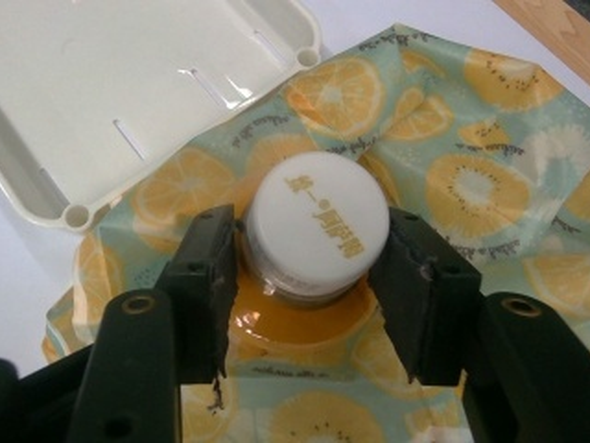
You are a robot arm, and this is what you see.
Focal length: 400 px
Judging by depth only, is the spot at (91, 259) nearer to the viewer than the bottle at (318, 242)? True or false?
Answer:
false
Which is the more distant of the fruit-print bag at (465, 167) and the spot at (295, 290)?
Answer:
the fruit-print bag at (465, 167)
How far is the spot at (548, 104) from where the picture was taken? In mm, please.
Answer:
196 millimetres
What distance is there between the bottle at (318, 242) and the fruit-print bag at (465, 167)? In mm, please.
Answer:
149 millimetres
